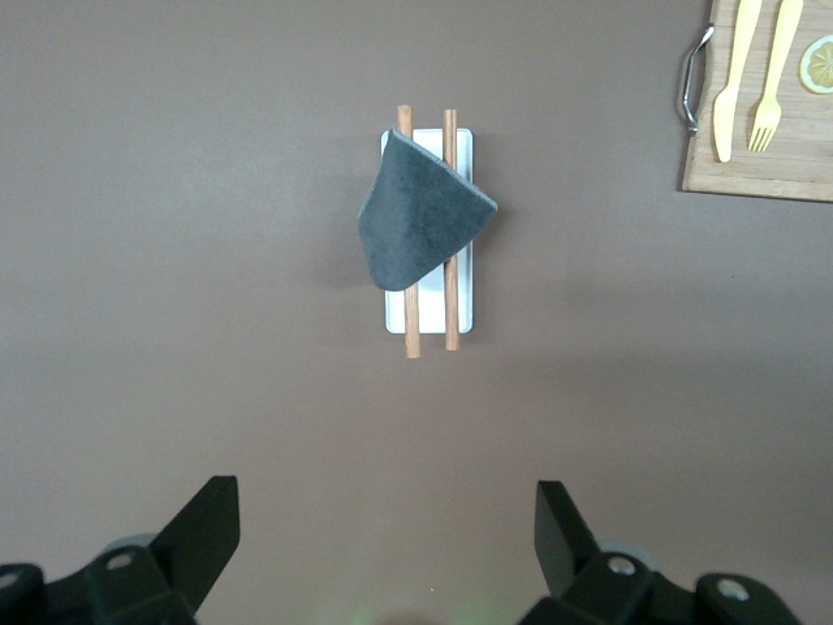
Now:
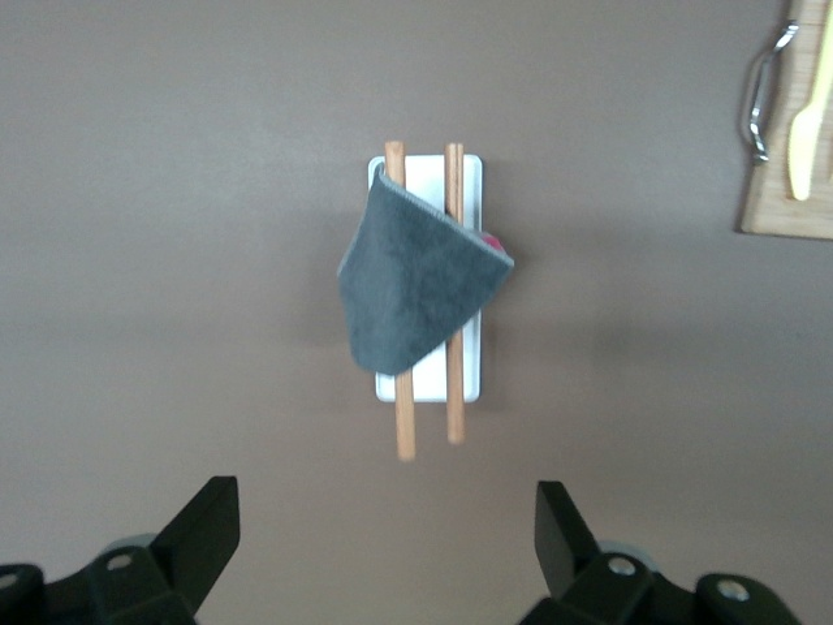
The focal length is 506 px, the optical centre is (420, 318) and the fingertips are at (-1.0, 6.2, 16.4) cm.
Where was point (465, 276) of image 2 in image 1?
[459, 212]
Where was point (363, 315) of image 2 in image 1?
[379, 243]
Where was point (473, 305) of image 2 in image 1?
[465, 235]
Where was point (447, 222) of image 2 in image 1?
[444, 167]
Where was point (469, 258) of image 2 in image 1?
[461, 198]
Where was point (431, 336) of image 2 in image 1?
[432, 256]
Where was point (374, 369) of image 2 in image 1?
[387, 286]
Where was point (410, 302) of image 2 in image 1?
[416, 228]
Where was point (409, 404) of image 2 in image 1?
[415, 312]
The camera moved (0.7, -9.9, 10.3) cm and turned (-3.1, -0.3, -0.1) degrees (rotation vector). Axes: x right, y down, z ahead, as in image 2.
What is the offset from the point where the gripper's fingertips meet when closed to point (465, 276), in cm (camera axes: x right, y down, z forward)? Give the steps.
Match in image 1: (459, 212)
Lens distortion: small
With the camera's turn undone = (459, 212) rotated by (3.1, 0.3, 0.1) degrees = (462, 183)
Parallax in y = 183 − 276 = -93 px
Pixels from centre = 183 − 318 = -135 px
Depth = (focal length × move down − pixels from centre × move ahead) / parallax = (506 × (-9.9) − (-135) × 10.3) / (-93) = (-5009.4 − (-1390.5)) / (-93) = -3618.9 / (-93) = 38.9 cm
Right of the camera = (x − centre x) × depth / focal length = (465 − 420) × 38.9 / 506 = 3.5 cm
Down from the camera = (y − centre y) × depth / focal length = (276 − 318) × 38.9 / 506 = -3.2 cm
From the fingertips = (right, down, depth) − fingertips = (3.5, -3.2, 38.9) − (-1.0, 6.2, 16.4) = (4.5, -9.4, 22.5) cm
Between the fingers? no
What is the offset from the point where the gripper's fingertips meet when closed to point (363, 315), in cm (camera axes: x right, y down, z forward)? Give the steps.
Match in image 1: (379, 243)
Lens distortion: small
With the camera's turn undone = (379, 243) rotated by (3.1, 0.3, 0.1) degrees = (381, 215)
Parallax in y = 215 − 315 = -100 px
Pixels from centre = 215 − 318 = -103 px
Depth = (focal length × move down − pixels from centre × move ahead) / parallax = (506 × (-9.9) − (-103) × 10.3) / (-100) = (-5009.4 − (-1060.9)) / (-100) = -3948.5 / (-100) = 39.5 cm
Right of the camera = (x − centre x) × depth / focal length = (363 − 420) × 39.5 / 506 = -4.4 cm
Down from the camera = (y − centre y) × depth / focal length = (315 − 318) × 39.5 / 506 = -0.2 cm
From the fingertips = (right, down, depth) − fingertips = (-4.4, -0.2, 39.5) − (-1.0, 6.2, 16.4) = (-3.4, -6.4, 23.1) cm
Between the fingers? no
